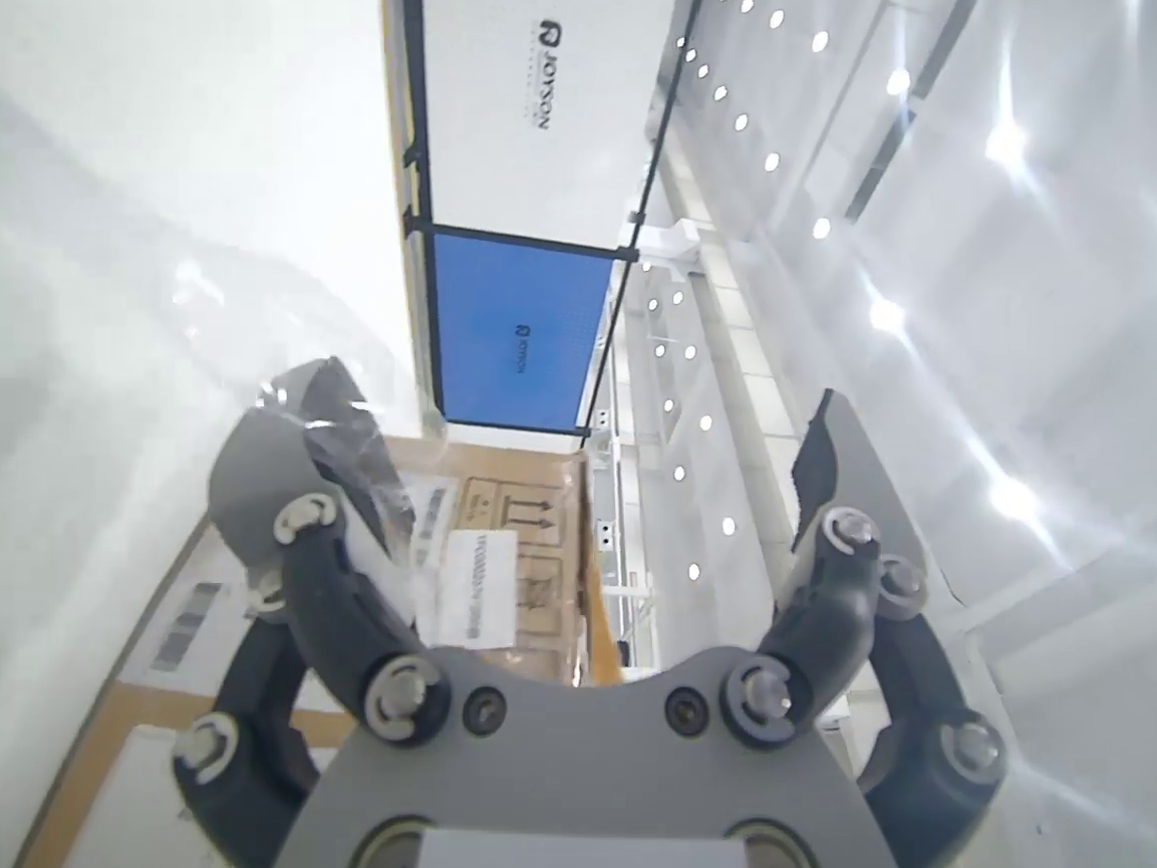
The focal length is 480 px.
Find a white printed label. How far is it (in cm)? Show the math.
Pixel: (481, 563)
Endpoints: (439, 589), (515, 590)
Size in pixels = sqrt((515 - 439)^2 + (590 - 589)^2) = 76 px
True size ≈ 3.4 cm
Distance = focal length * true size / size in pixels = 480 * 3.4 / 76 = 21.5 cm
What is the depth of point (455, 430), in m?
3.369
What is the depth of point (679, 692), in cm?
6.3
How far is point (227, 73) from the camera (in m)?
0.179
